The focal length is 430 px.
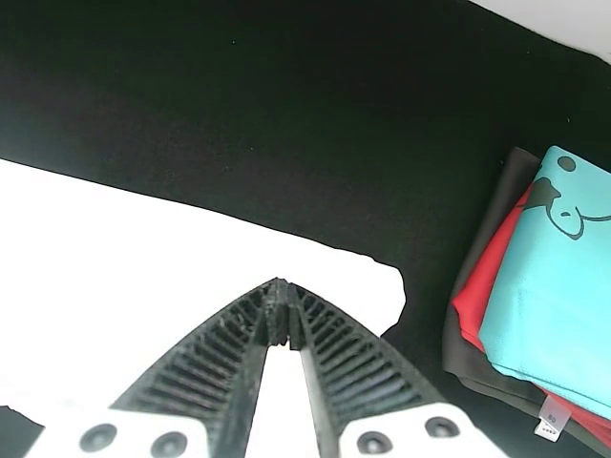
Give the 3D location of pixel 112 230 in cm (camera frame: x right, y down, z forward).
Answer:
(-12.0, 0.5, 27.8)

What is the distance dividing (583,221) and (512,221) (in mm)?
39

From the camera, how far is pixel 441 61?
310 millimetres

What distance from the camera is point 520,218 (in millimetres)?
263

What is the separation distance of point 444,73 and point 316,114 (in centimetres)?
9.7

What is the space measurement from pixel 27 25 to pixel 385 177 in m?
0.269

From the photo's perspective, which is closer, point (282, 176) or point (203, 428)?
point (203, 428)

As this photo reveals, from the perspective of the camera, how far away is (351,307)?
10.95 inches

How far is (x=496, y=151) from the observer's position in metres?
0.300

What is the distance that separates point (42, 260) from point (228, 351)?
223 mm

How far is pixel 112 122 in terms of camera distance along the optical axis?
0.955ft

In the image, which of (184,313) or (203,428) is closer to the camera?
(203,428)

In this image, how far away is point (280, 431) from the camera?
0.260m

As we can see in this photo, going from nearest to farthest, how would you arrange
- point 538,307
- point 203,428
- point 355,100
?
1. point 203,428
2. point 538,307
3. point 355,100

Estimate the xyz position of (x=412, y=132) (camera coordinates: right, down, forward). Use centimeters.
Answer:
(7.8, -6.3, 30.0)

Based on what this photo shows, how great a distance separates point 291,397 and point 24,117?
0.251 m

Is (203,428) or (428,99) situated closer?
(203,428)

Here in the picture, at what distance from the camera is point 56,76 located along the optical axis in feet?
0.968

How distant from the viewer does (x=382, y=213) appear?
290mm

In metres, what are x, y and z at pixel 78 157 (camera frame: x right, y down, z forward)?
(-0.145, -0.043, 0.286)

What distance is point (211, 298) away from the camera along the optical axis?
27.5 cm

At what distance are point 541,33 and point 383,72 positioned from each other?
123mm

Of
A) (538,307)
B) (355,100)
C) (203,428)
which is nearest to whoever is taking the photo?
(203,428)
